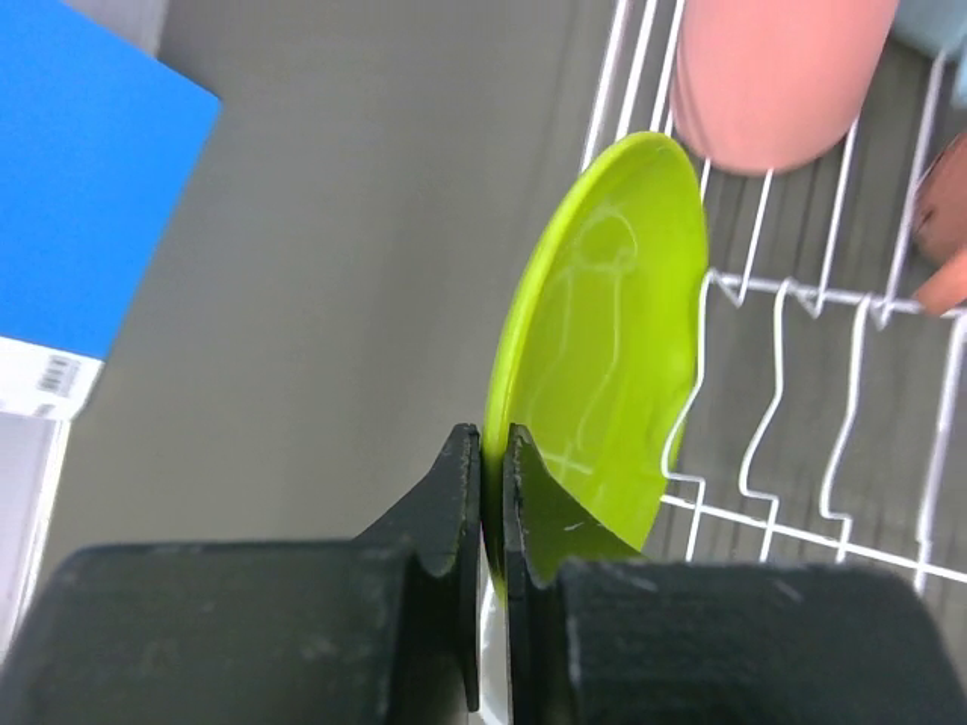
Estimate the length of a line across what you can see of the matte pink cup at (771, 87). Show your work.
Physical span ≈ 7.9 cm
Endpoints: (673, 87), (868, 87)
Apparent span = 868 − 673 = 195 px
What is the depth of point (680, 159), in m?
0.175
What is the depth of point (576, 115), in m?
0.331
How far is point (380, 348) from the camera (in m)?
0.353
